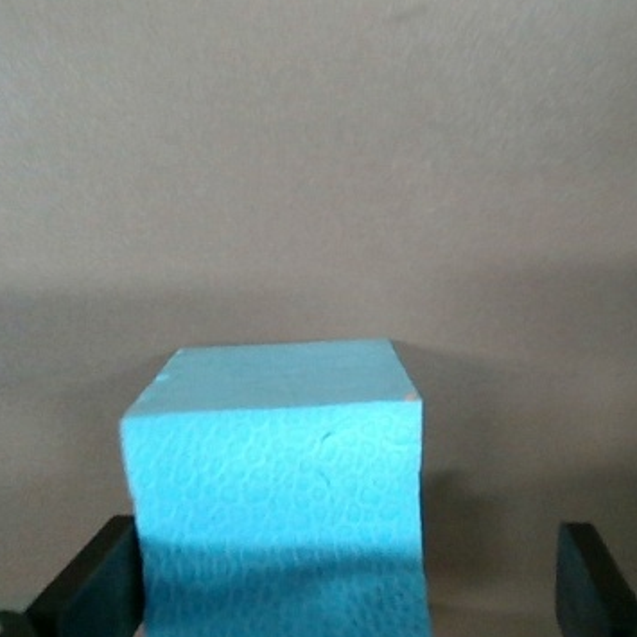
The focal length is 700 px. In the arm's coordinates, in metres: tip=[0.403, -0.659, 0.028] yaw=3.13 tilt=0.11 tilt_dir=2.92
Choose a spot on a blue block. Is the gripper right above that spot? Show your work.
Blue block: at (282, 510)
Spot straight below the gripper: (355, 557)
Error right in the image ≈ -0.015 m
Error up in the image ≈ 0.022 m
Image right, in the arm's axes = (cos(yaw), sin(yaw)) = (cos(3.13), sin(3.13)) = (-1.000, 0.012)
Image up, in the arm's axes = (-sin(yaw), cos(yaw)) = (-0.012, -1.000)
Move = error right × image right + error up × image up = -0.015 × (-1.000, 0.012) + 0.022 × (-0.012, -1.000) = (0.015, -0.022) m
New position = tip + move = (0.403, -0.659) + (0.015, -0.022) = (0.418, -0.681) m
Distance to move = √(0.015² + (-0.022)²) = 0.027 m
Lined up (within 0.02 m)? 0.027 ≥ 0.02, so no
